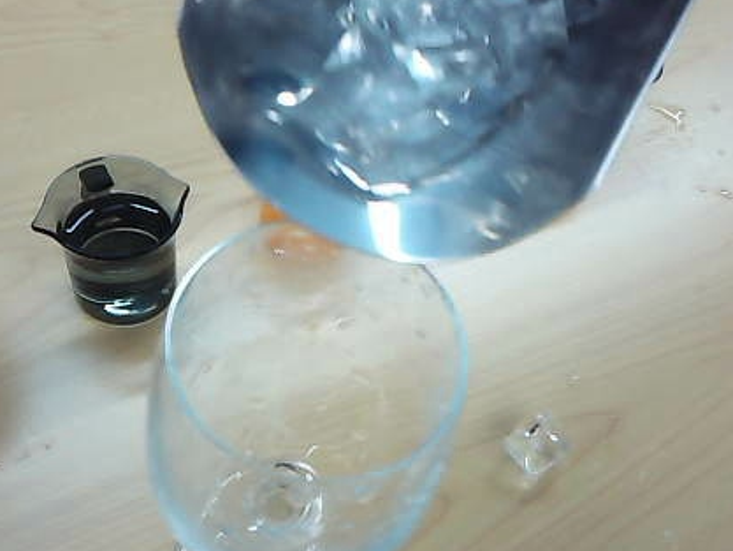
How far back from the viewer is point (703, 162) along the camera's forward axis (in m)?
0.52

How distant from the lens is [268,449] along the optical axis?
1.173 ft

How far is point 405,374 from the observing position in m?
0.39

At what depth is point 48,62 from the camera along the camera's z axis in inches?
18.68

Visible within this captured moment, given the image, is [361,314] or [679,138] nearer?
[361,314]

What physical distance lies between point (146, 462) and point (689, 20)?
0.51 m

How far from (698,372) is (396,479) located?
0.18 metres

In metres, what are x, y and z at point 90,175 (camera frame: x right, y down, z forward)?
(-0.126, -0.046, 0.364)

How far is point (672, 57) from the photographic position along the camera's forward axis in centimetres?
58.0

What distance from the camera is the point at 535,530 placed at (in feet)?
1.18

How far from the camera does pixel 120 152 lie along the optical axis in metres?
0.44

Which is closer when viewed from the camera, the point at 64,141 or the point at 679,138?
the point at 64,141

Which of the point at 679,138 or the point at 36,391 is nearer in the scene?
the point at 36,391

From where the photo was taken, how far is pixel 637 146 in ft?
1.71

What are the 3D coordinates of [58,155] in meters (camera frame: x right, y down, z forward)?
(-0.168, -0.065, 0.436)

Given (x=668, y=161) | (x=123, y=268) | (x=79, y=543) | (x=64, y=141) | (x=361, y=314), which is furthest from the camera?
(x=668, y=161)

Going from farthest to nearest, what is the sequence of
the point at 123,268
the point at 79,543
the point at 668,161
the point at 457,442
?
the point at 668,161 → the point at 457,442 → the point at 123,268 → the point at 79,543

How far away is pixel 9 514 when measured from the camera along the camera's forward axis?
0.32m

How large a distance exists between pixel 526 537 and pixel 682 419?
111 millimetres

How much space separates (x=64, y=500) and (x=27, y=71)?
265 millimetres

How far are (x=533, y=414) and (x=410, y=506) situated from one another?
0.08 meters

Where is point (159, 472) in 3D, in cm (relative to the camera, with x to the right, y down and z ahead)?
(-9.0, 8.5, 33.9)

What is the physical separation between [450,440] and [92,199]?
19.8cm
